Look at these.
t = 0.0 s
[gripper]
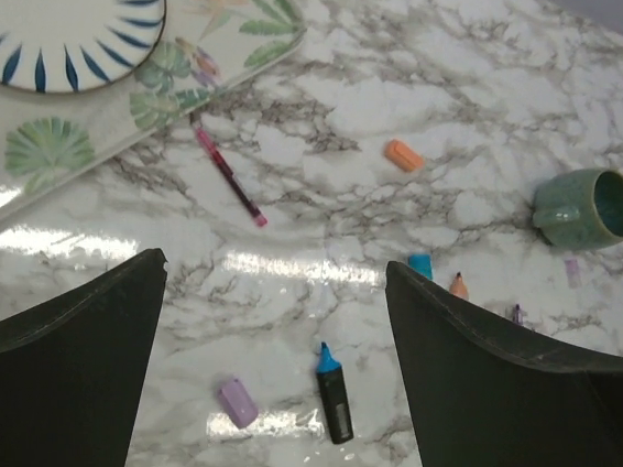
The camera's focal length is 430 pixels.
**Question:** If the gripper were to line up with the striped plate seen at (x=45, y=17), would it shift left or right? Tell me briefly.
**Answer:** The answer is left.

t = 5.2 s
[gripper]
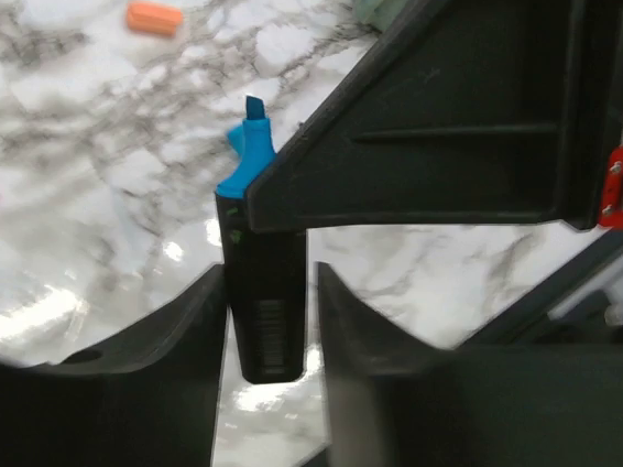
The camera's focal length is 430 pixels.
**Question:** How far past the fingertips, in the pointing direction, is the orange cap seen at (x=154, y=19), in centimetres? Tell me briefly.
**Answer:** About 27.9 centimeters along the axis.

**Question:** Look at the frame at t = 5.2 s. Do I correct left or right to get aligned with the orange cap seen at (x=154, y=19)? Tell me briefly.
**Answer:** Confirmed: left.

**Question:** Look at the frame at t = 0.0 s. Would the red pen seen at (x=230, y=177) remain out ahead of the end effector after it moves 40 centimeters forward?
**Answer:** no

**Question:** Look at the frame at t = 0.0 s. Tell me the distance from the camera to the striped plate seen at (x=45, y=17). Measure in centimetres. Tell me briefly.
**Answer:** Somewhere near 37.7 centimeters.

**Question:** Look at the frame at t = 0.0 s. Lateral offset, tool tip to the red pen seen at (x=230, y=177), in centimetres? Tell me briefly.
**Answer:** Looks like 5.2 centimeters left.

